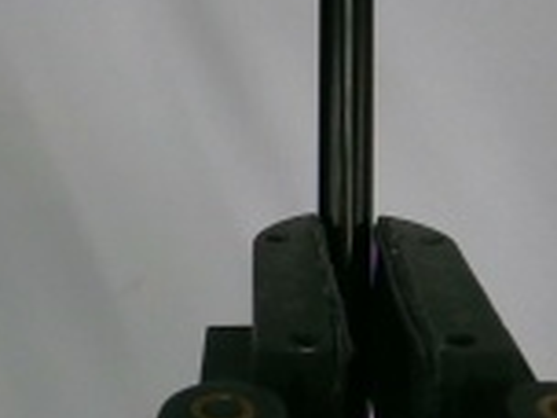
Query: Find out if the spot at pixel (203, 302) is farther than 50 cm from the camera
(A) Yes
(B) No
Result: B
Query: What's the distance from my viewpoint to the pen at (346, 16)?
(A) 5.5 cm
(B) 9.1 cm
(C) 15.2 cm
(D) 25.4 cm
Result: B
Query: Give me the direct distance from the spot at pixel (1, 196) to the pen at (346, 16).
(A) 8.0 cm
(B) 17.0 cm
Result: B
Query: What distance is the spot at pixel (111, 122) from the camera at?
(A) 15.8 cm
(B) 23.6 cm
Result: B
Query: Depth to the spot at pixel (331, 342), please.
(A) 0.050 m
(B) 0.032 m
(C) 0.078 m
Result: C
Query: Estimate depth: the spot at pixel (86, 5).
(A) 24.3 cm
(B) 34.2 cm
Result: A
